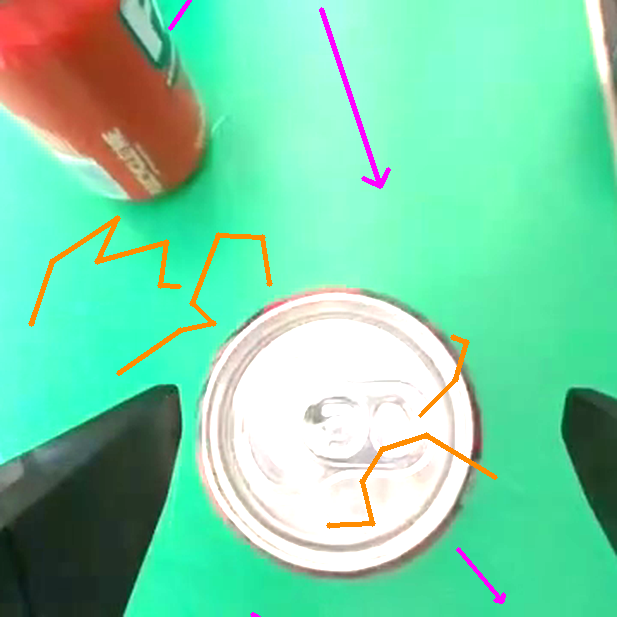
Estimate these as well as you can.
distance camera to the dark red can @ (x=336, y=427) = 10.5 cm
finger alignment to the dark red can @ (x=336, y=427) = 0.8 cm to the left and 0.1 cm down
